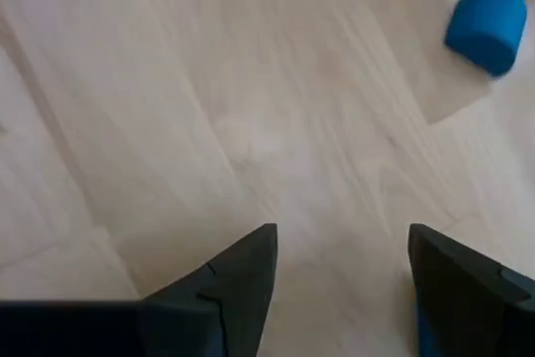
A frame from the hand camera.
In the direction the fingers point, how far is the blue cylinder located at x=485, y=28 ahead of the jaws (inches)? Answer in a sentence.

Looking down the gripper's axis, the fingertips are behind the blue cylinder located at x=485, y=28 by 2.9 in.

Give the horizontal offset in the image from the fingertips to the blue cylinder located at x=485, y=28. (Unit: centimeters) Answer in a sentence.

The sideways correction needed to align the end effector with the blue cylinder located at x=485, y=28 is 7.3 cm to the right.

